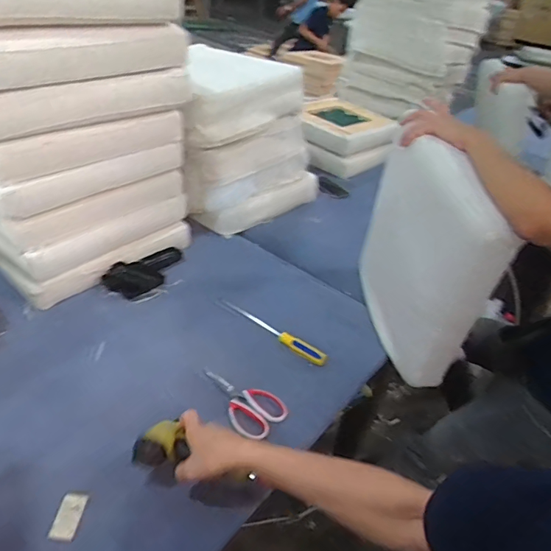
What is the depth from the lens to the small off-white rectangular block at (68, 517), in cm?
65.8
